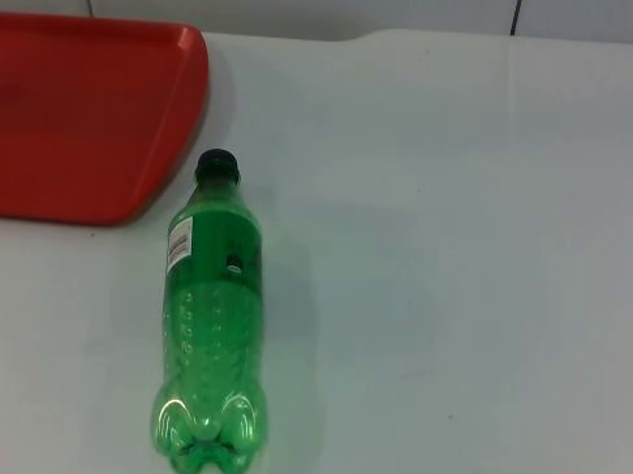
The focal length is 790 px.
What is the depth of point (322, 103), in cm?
66.1
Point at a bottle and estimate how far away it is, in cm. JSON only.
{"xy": [209, 416], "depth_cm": 40.7}
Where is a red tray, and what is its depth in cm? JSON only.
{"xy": [76, 117], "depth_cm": 64.6}
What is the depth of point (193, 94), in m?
0.657
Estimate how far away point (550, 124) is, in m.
0.638
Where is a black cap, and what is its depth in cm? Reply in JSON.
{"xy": [216, 163], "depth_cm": 54.7}
